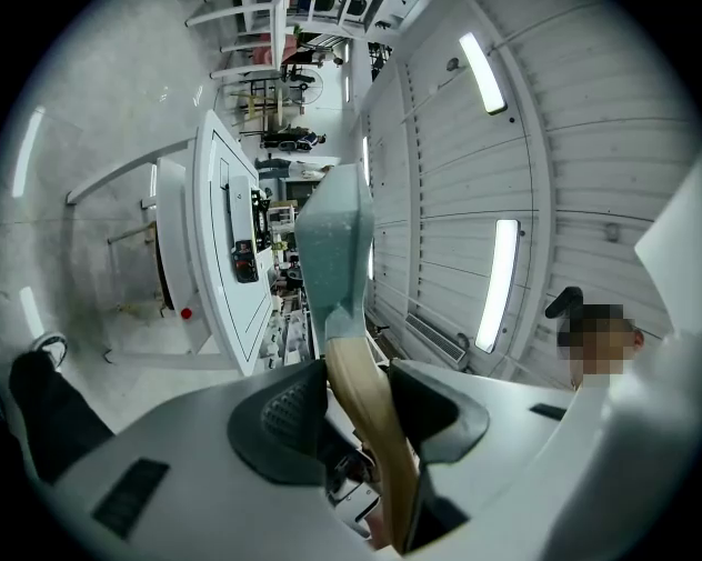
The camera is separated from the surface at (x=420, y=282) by 2.89 meters.
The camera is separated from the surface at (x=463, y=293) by 2.00 meters.
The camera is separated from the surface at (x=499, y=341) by 1.47 meters.
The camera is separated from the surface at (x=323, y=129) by 4.26 meters.
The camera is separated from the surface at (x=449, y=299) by 2.27 meters.
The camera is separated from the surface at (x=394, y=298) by 3.81 meters.
